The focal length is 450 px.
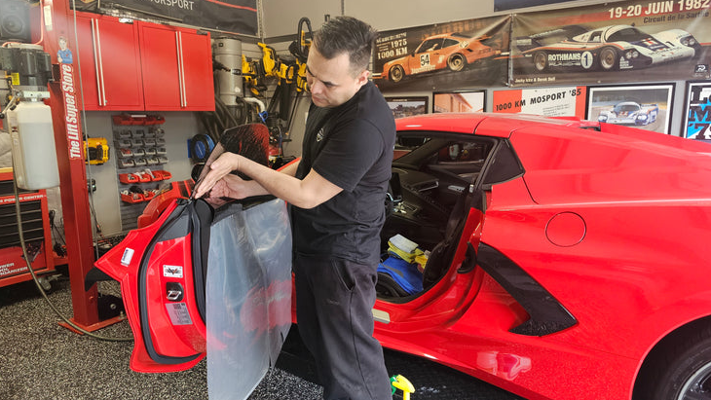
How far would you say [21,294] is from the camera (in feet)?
10.9

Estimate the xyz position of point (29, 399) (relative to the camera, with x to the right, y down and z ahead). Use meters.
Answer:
(-1.50, 0.92, 2.06)

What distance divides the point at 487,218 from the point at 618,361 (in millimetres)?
623

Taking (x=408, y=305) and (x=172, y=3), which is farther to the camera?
(x=172, y=3)

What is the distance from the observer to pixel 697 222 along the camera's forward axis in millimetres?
1359

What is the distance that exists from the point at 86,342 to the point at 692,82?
493 centimetres

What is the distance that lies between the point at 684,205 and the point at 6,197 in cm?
381

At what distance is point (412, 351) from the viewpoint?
75.4 inches

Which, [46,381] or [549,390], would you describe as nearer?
[549,390]

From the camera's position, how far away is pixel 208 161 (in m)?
1.41

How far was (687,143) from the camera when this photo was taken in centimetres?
191

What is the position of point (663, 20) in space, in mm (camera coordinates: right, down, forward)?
(2620, -1524, 3842)

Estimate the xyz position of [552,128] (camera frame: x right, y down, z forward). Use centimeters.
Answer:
(78, -28, 178)

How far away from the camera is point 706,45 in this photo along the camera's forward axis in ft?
12.2

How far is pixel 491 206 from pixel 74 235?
238 centimetres

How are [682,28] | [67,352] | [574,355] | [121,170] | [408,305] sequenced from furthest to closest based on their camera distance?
[121,170]
[682,28]
[67,352]
[408,305]
[574,355]

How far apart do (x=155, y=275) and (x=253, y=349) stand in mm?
465

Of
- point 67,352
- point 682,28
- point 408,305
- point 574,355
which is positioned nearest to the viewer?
point 574,355

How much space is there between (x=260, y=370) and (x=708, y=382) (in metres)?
1.54

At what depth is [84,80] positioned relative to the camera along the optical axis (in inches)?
166

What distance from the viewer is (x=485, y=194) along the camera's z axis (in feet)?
5.70

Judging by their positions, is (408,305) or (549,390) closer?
(549,390)

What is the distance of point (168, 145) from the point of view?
5.48 metres
